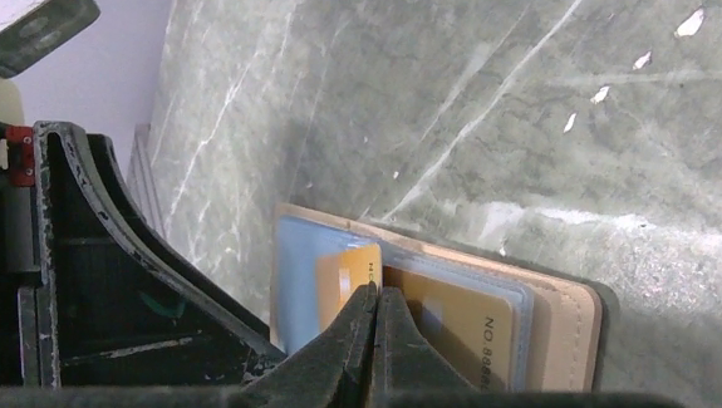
[request] is the surface at (491,64) further away than 300 mm from cam
Return JSON.
[reply] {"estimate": false}
[request] Estimate the distance between the camera and the surface at (622,60). In millimeters, please. Return JSON.
[reply] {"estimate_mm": 108}
[request] what's the real distance the surface at (622,60) to the surface at (517,99)
In millimeters, please. Return JSON.
[reply] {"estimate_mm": 28}
